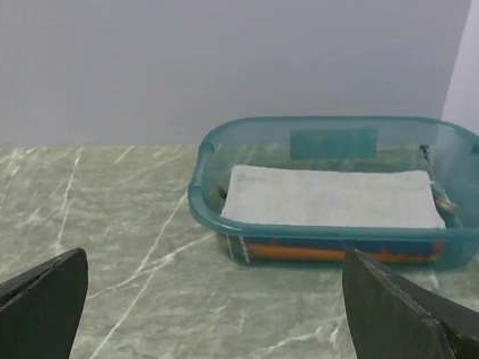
How far to go forward till I'm level with the plain whitish towel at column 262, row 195 in mm?
292
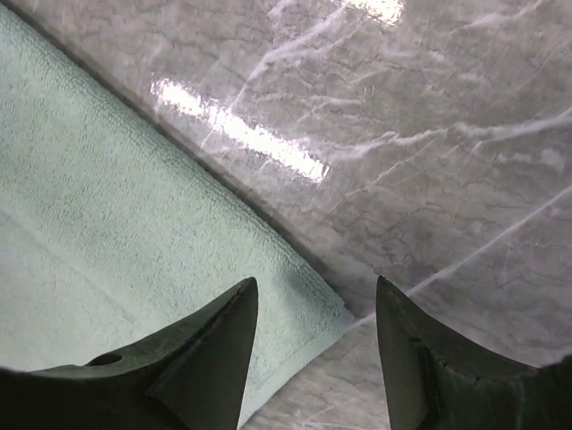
How far to go forward till I'm level with the towel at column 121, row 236 in mm?
43
